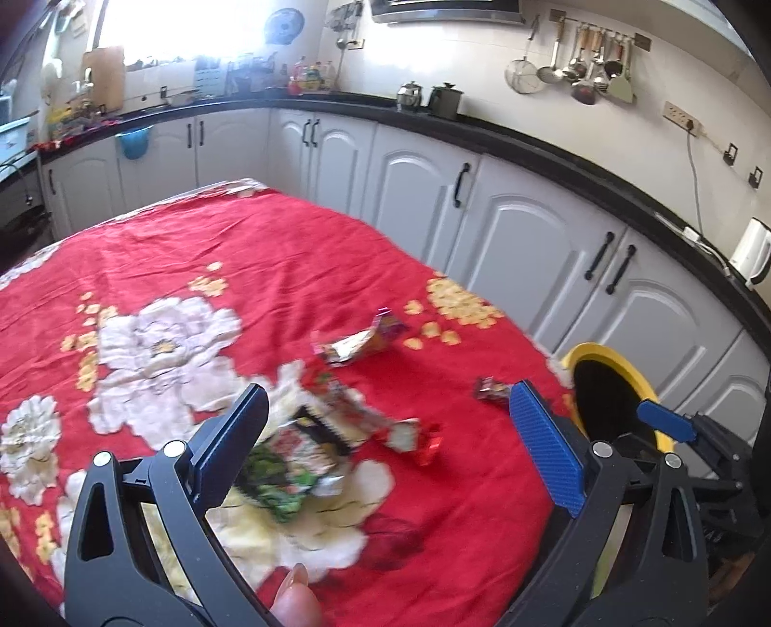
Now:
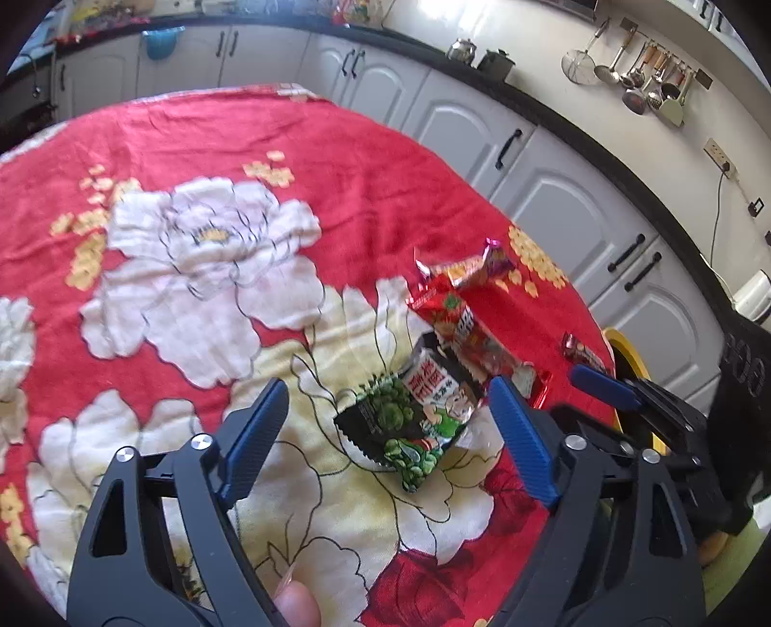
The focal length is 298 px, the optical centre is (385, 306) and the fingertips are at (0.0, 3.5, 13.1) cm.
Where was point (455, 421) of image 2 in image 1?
[313, 473]
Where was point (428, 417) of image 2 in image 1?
[291, 470]
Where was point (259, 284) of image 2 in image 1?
[193, 381]
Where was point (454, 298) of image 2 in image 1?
[326, 374]
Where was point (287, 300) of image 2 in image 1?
[209, 390]
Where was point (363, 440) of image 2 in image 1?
[245, 485]
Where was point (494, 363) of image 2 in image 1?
[373, 424]
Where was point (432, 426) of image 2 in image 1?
[293, 477]
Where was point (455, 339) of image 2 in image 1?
[338, 406]
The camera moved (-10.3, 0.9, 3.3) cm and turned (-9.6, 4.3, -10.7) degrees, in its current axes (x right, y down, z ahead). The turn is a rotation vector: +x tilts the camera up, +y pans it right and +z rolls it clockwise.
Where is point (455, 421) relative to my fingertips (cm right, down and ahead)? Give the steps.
Match in image 1: (313, 473)
Lens distortion: too large to triangulate
Depth ~ 13.0 cm
Right of the camera ~ 3.3 cm
Down from the camera ~ 5.4 cm
From the fingertips = (right, down, depth) - fingertips = (3.3, 5.4, 13.0) - (0.0, 3.5, 13.1) = (3.3, 1.9, -0.1) cm
Would closing now pinch that exact spot? maybe
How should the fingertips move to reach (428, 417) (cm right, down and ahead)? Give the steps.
Match in image 1: (291, 470)
Lens distortion: too large to triangulate
Depth ~ 12.8 cm
Right of the camera ~ 2.0 cm
Down from the camera ~ 5.0 cm
From the fingertips = (right, down, depth) - fingertips = (2.0, 5.0, 12.8) - (0.0, 3.5, 13.1) = (2.0, 1.5, -0.3) cm
Would closing now pinch that exact spot? maybe
